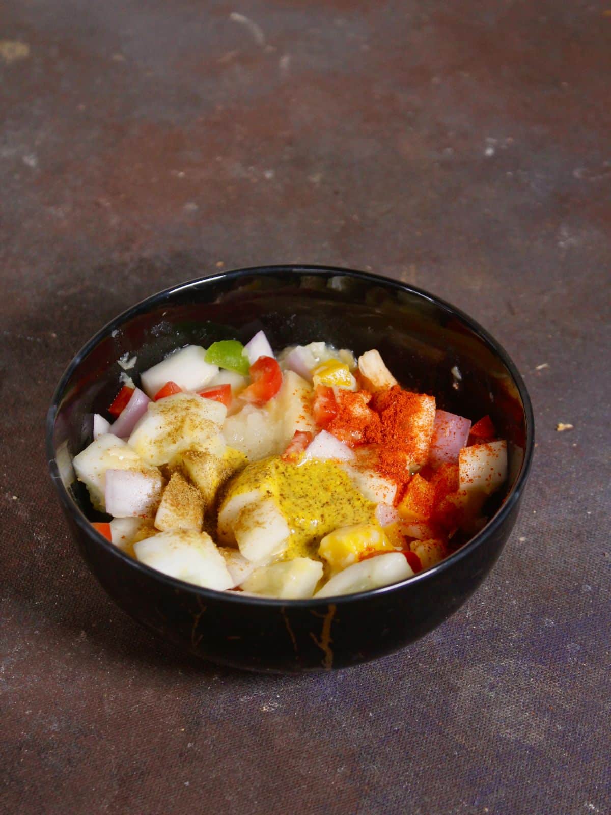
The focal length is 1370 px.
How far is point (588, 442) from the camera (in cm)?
48.6
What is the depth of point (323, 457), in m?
0.42
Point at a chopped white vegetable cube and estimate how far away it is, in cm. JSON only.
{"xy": [186, 558], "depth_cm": 37.2}
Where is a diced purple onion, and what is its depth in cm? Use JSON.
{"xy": [447, 438], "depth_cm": 43.4}
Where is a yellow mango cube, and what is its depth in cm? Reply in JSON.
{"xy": [352, 544], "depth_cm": 38.3}
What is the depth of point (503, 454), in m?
0.41
